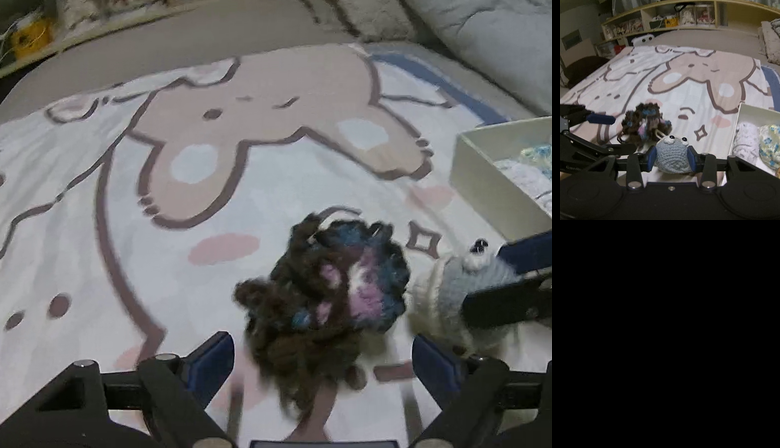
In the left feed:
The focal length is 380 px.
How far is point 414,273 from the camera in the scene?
0.23 metres

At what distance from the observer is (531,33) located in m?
0.43

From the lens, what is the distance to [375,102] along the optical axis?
39.6 centimetres

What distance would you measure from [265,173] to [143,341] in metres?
0.17

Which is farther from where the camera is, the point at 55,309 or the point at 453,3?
the point at 453,3

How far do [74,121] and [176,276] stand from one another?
1.107 feet

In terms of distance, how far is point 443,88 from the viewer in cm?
43.2

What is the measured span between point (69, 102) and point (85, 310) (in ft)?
1.30

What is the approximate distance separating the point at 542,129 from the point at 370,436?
1.055ft

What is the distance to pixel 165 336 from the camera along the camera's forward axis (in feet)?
0.67

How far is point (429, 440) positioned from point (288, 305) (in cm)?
10.7

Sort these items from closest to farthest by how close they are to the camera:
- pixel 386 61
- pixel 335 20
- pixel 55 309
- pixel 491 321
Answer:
pixel 491 321, pixel 55 309, pixel 386 61, pixel 335 20

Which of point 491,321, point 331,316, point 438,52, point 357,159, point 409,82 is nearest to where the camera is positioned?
point 491,321

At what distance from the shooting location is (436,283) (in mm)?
167

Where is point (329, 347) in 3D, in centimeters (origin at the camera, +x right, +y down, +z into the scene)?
(2.3, 5.5, 15.8)

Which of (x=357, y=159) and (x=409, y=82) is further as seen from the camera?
(x=409, y=82)

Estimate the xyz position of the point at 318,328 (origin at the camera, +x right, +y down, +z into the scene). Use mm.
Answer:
(18, 45, 157)

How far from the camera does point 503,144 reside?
282mm

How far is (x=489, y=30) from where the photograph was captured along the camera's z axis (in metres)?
0.48

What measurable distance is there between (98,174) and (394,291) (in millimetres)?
302

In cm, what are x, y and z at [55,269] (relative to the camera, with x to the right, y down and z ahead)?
(-17.2, 3.2, 25.1)

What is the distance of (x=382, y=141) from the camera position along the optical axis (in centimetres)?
34.4
